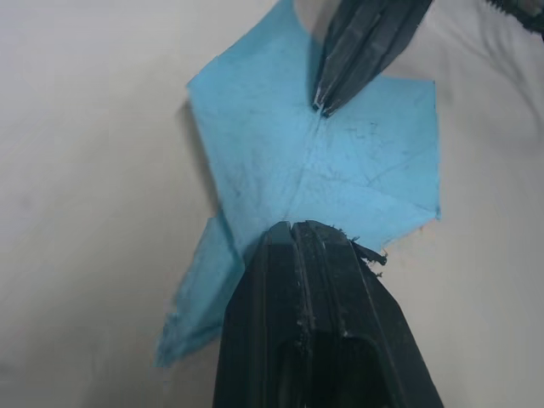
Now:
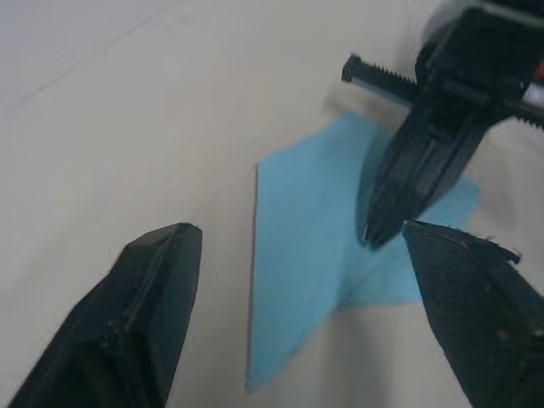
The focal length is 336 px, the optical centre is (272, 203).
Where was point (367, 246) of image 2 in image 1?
moved
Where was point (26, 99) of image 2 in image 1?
out of view
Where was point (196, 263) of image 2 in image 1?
on the gripper
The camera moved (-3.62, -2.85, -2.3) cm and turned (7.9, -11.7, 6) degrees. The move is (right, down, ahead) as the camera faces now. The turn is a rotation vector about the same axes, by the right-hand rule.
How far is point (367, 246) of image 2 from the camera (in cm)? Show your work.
Same point in image 1: it moved, so can't triangulate
Depth by eye ≈ 14.2 cm
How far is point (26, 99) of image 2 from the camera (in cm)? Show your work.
Same point in image 1: out of view, so can't triangulate
Depth by eye ≈ 19.5 cm
